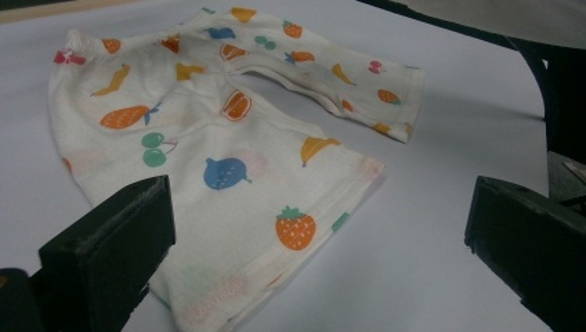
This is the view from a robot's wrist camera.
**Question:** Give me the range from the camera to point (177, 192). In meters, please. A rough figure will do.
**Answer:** 0.18 meters

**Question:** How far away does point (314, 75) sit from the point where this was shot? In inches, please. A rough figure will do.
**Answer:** 12 inches

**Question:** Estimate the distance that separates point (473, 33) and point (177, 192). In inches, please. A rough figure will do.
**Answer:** 22 inches

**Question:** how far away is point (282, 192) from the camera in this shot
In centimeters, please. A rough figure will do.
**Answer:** 19 centimeters

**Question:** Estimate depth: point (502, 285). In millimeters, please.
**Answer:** 171 millimeters

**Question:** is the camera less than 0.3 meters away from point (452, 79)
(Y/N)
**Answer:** N

